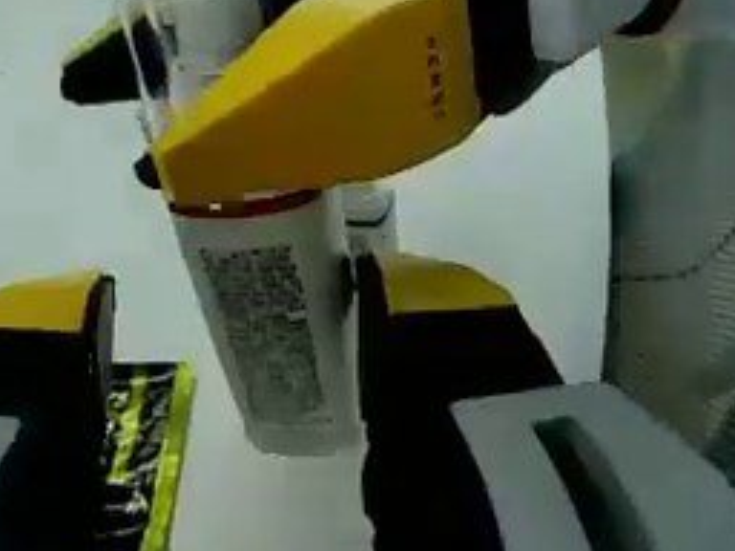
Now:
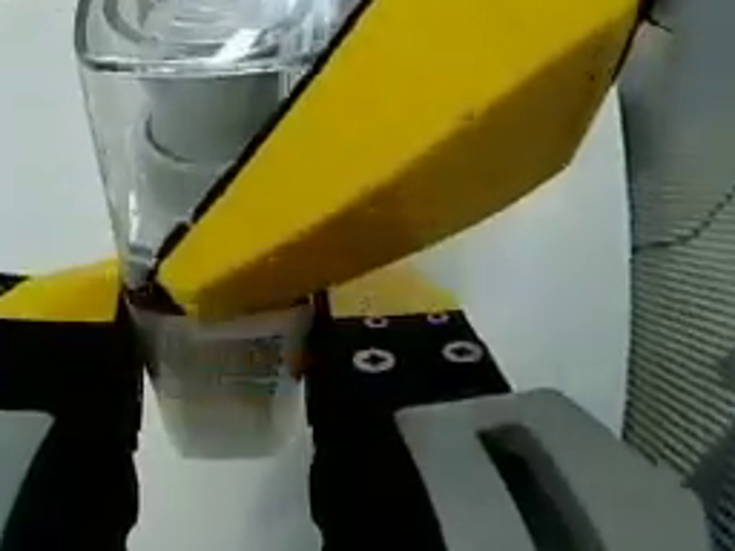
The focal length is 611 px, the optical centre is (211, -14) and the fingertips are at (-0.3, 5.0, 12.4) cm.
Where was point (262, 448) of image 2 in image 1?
[325, 446]
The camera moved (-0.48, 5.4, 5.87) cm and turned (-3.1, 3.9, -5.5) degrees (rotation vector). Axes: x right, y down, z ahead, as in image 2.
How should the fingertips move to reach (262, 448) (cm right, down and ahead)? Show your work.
Same point in image 1: (325, 446)
Lens distortion: too large to triangulate
Estimated depth ≈ 10.4 cm
Right of the camera ≈ 1.1 cm
Down from the camera ≈ 10.0 cm
From the fingertips = (right, down, depth) − fingertips = (1.1, 10.0, 10.4) − (-0.3, 5.0, 12.4) = (1.4, 5.0, -2.0) cm
Would closing now pinch that exact spot? no
